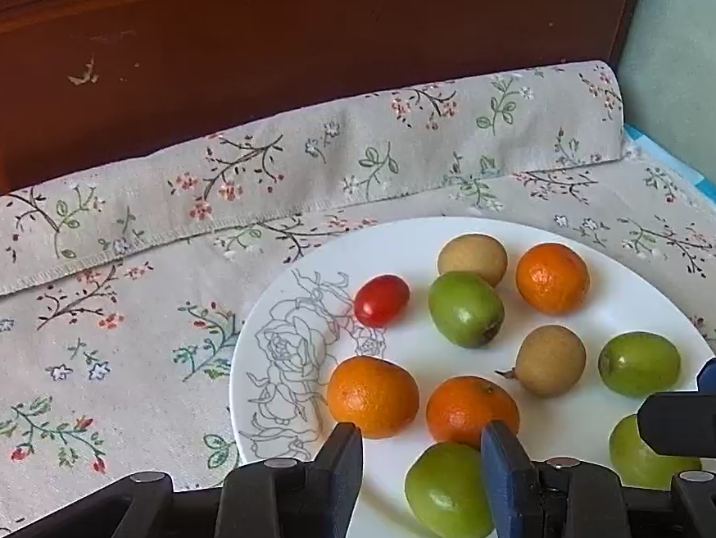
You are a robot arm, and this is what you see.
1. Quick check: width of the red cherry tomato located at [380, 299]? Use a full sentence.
A gripper closing on the red cherry tomato located at [380, 299] needs an opening of about 2.0 centimeters.
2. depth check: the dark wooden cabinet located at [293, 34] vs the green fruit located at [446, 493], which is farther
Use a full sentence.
Comparing how far the dark wooden cabinet located at [293, 34] and the green fruit located at [446, 493] are from the camera, the farther is the dark wooden cabinet.
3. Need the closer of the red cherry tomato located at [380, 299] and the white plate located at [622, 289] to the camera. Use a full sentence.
From the camera's viewpoint, the closer of the red cherry tomato located at [380, 299] and the white plate located at [622, 289] is the red cherry tomato.
